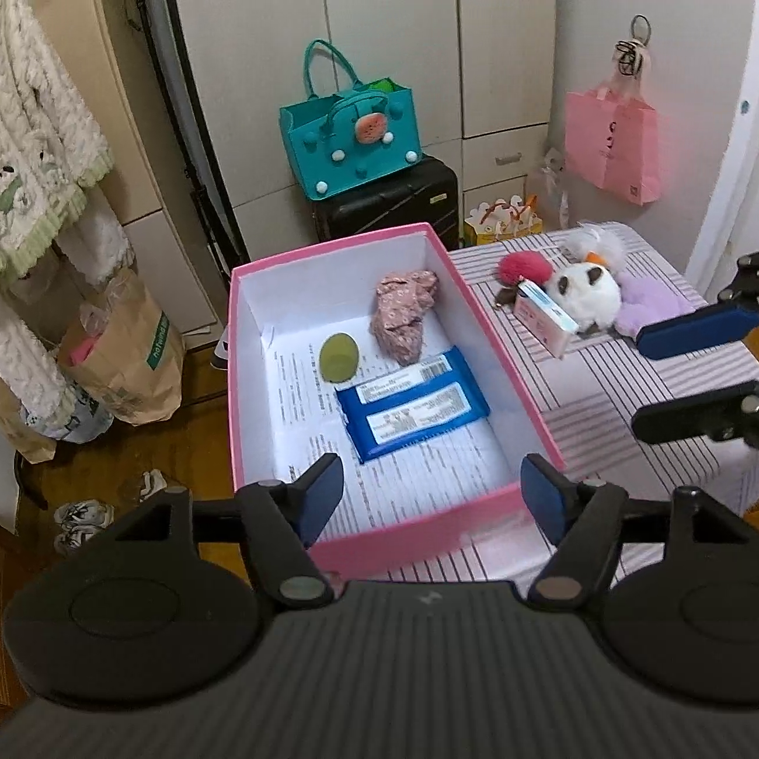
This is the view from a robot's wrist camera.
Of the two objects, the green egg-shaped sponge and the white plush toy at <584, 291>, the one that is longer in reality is the white plush toy.
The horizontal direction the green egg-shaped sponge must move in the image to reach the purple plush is right.
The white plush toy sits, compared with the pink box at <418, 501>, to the right in the photo.
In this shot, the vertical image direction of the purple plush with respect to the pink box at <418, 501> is up.
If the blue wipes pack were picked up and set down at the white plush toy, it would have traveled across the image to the right.
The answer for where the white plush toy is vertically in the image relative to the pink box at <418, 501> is up.
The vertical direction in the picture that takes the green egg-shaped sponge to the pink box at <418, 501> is down.
